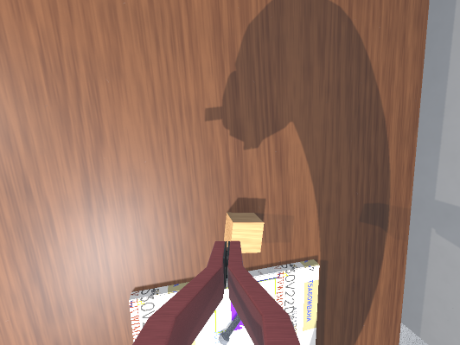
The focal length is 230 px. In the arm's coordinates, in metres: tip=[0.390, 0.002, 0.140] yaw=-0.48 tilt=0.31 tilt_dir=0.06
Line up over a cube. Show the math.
Cube: at (245, 231)
Spot straight below the gripper: (205, 201)
Gap right in the picture ≈ 0.039 m
Gap up in the picture ≈ -0.029 m
Picture right, in the arm's axes = (cos(yaw), sin(yaw)) = (cos(-0.48), sin(-0.48)) = (0.887, -0.462)
Picture up, in the arm's axes = (-sin(yaw), cos(yaw)) = (0.462, 0.887)
Move = gap right × picture right + gap up × picture up = 0.039 × (0.887, -0.462) + (-0.029) × (0.462, 0.887) = (0.021, -0.044) m
Goal = tip + move = (0.390, 0.002) + (0.021, -0.044) = (0.411, -0.042) m
Distance to move = √(0.021² + (-0.044)²) = 0.049 m
Lined up to begin with (within 0.02 m)? 0.049 ≥ 0.02, so no
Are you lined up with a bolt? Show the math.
Bolt: at (228, 331)
Spot straight below the gripper: (205, 201)
Gap right in the picture ≈ 0.020 m
Gap up in the picture ≈ -0.167 m
Picture right, in the arm's axes = (cos(yaw), sin(yaw)) = (cos(-0.48), sin(-0.48)) = (0.887, -0.462)
Picture up, in the arm's axes = (-sin(yaw), cos(yaw)) = (0.462, 0.887)
Move = gap right × picture right + gap up × picture up = 0.020 × (0.887, -0.462) + (-0.167) × (0.462, 0.887) = (-0.059, -0.157) m
Goal = tip + move = (0.390, 0.002) + (-0.059, -0.157) = (0.331, -0.155) m
Distance to move = √((-0.059)² + (-0.157)²) = 0.168 m
Lined up (within 0.02 m)? 0.168 ≥ 0.02, so no
